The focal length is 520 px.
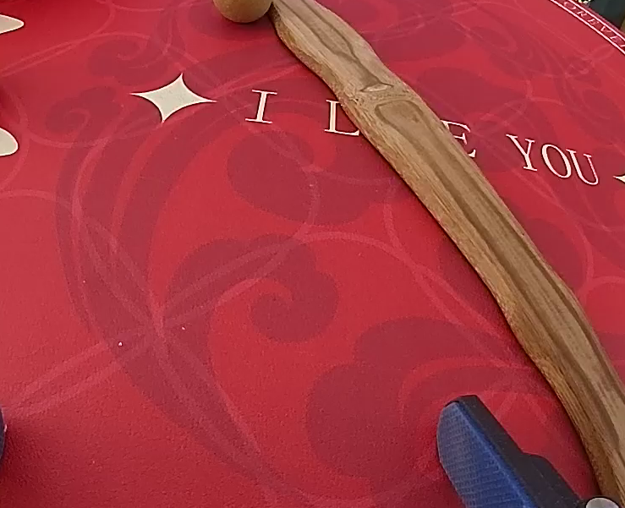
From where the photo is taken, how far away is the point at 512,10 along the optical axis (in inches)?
10.45

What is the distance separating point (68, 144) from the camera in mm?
153

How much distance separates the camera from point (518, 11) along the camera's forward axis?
0.27m

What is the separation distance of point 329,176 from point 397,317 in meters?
0.05

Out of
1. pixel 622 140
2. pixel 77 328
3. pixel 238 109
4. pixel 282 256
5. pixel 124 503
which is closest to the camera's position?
pixel 124 503

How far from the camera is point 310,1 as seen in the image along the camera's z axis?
8.37 inches

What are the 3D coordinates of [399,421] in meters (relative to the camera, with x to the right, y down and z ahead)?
(0.021, 0.039, 0.118)

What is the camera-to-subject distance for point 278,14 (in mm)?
202

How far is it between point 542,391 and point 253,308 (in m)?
0.08

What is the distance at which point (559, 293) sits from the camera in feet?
0.45

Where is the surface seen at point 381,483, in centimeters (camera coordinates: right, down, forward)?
(1.7, 5.1, 10.8)

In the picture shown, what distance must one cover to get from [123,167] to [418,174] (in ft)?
0.29

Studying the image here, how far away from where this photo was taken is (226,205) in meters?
0.15

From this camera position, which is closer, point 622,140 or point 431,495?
point 431,495

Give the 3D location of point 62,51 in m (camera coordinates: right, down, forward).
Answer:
(-0.100, -0.084, 0.184)

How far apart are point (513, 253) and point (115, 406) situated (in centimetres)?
11.3

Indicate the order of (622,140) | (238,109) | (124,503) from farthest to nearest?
(622,140), (238,109), (124,503)

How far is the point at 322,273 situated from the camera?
0.455 feet

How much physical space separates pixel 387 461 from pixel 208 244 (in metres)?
0.07

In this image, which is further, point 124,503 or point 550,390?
point 550,390

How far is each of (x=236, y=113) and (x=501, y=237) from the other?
95 mm

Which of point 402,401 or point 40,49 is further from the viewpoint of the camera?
point 40,49

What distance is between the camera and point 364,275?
0.461 feet
